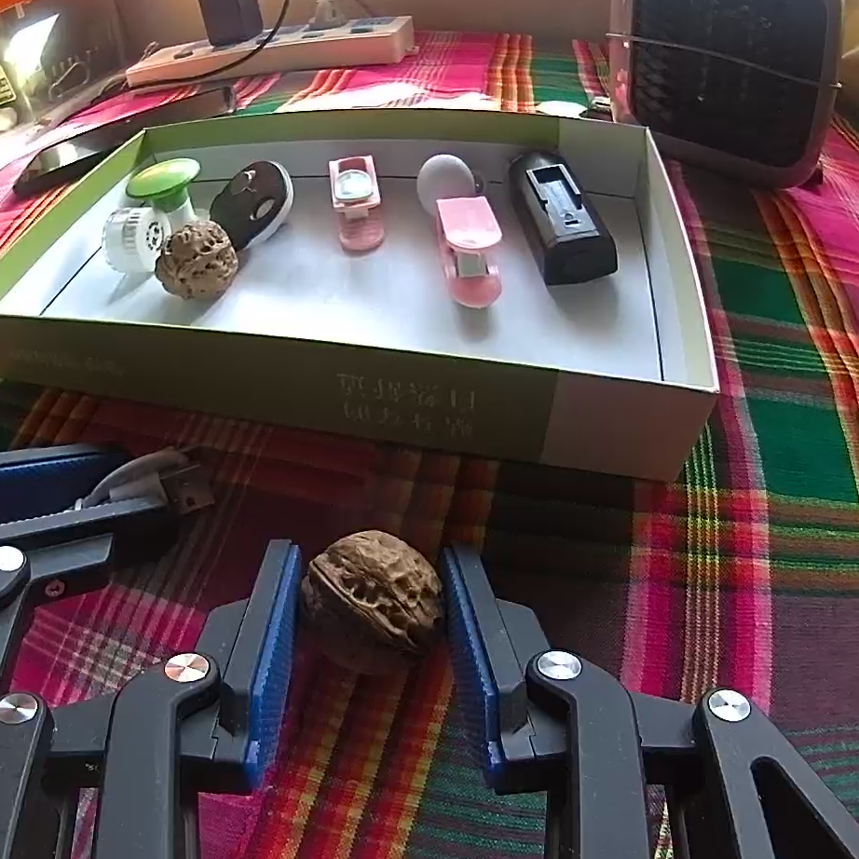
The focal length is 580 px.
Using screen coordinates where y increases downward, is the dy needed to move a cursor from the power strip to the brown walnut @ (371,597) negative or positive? positive
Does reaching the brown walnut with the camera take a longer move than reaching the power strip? no
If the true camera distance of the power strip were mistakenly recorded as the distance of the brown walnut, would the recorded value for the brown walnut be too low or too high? too high
